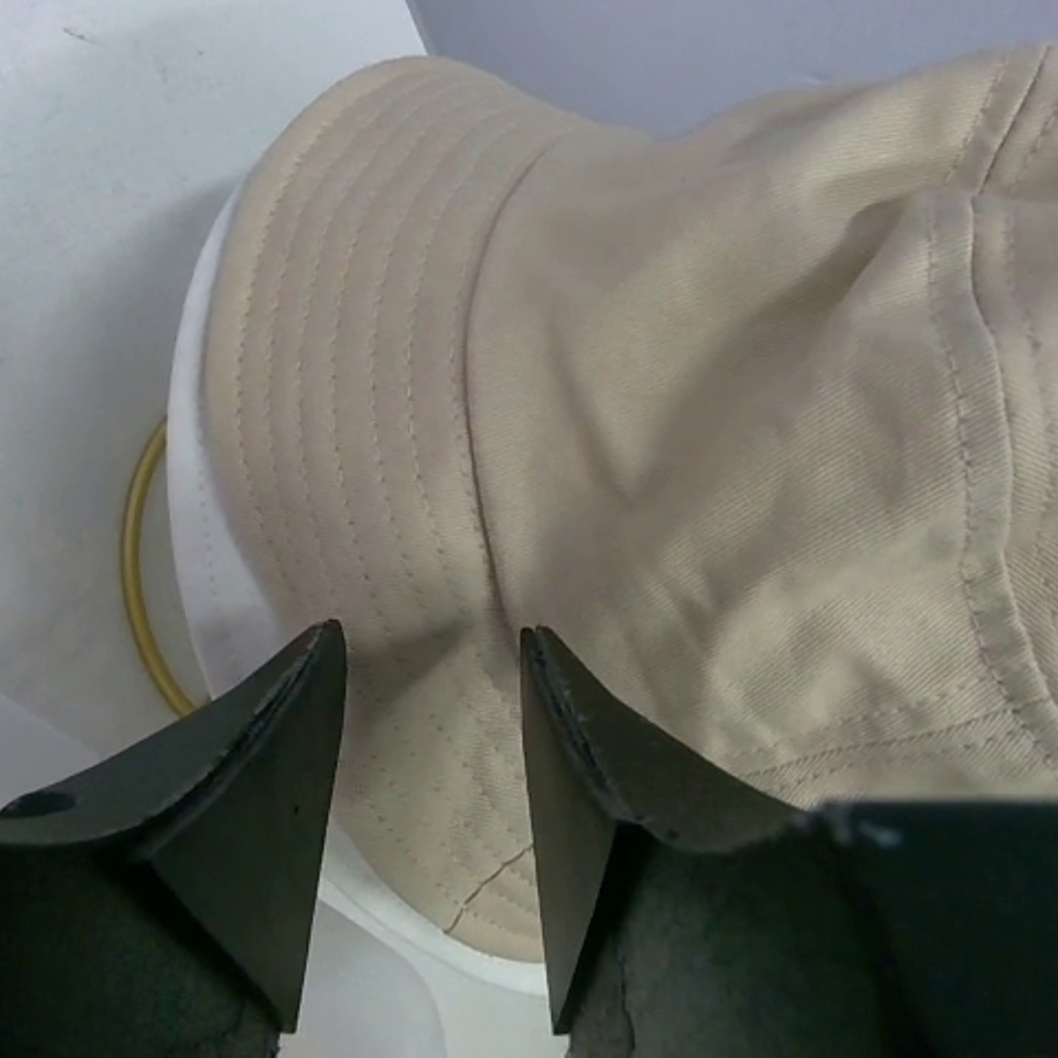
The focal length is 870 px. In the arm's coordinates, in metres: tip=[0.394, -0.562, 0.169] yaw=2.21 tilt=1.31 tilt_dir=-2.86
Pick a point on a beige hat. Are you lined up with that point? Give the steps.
Beige hat: at (781, 402)
Where the gripper would land if it went straight down: (434, 638)
Offset right in the image ≈ 0.011 m
Offset up in the image ≈ 0.033 m
Image right, in the arm's axes = (cos(yaw), sin(yaw)) = (cos(2.21), sin(2.21)) = (-0.597, 0.803)
Image up, in the arm's axes = (-sin(yaw), cos(yaw)) = (-0.803, -0.597)
Move = offset right * image right + offset up * image up = 0.011 * (-0.597, 0.803) + 0.033 * (-0.803, -0.597) = (-0.033, -0.011) m
New position = tip + move = (0.394, -0.562) + (-0.033, -0.011) = (0.361, -0.573) m
Distance to move = sqrt((-0.033)^2 + (-0.011)^2) = 0.035 m
Lined up (within 0.02 m)? 0.035 >= 0.02, so no
